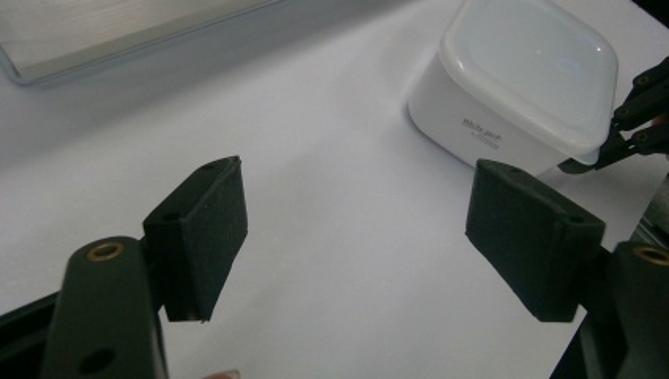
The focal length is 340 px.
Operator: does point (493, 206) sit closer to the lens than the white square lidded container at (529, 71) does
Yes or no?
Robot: Yes
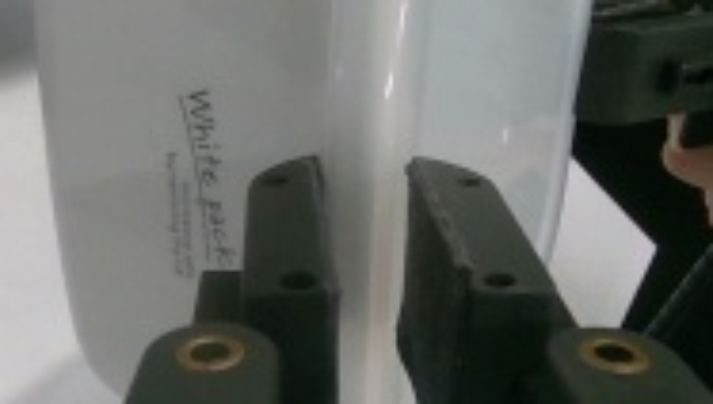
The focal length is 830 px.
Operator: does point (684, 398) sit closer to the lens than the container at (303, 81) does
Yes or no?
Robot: Yes
